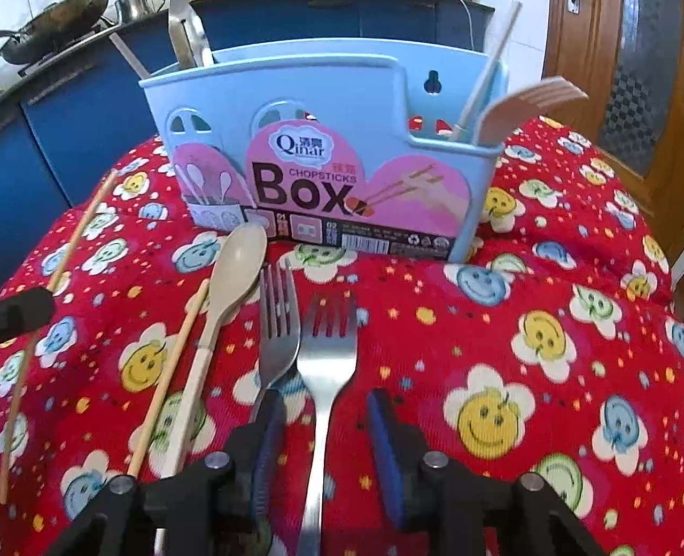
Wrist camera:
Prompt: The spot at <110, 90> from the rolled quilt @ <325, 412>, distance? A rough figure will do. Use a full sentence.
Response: I'd need a view that shows the rolled quilt, and this one doesn't.

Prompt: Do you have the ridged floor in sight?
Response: No

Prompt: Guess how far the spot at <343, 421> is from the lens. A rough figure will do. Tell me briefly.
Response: I'd say 0.12 m.

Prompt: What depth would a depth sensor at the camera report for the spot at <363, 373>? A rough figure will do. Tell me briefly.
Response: Depth: 0.13 m.

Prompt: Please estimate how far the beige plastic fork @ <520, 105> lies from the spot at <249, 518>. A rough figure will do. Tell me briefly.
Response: I get 0.16 m.

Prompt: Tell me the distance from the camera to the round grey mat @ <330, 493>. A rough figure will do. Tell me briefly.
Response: I can't spot any round grey mat.

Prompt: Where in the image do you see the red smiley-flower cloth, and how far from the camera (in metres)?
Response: <536, 351>, 0.13 m

